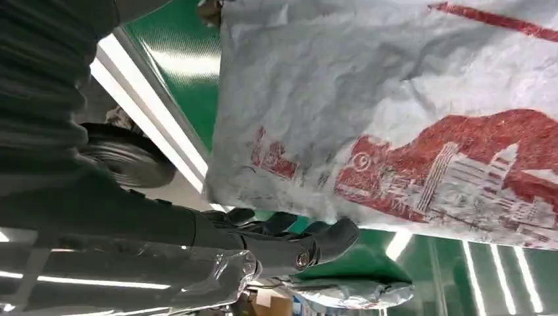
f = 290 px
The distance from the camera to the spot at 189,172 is 31.7 cm.
